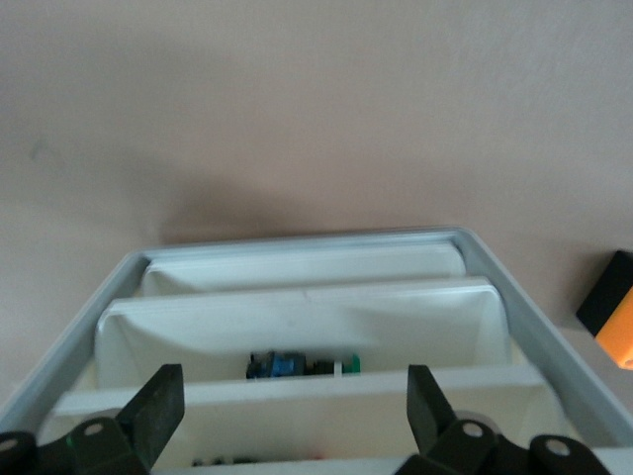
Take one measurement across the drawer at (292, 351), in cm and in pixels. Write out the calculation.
Physical span: about 27.9 cm
Opposite edges: (48, 353), (572, 350)
Apparent span = sqrt((572 - 48)^2 + (353 - 350)^2) = 524 px
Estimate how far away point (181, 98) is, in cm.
27.4
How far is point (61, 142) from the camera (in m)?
0.290
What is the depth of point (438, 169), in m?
0.296
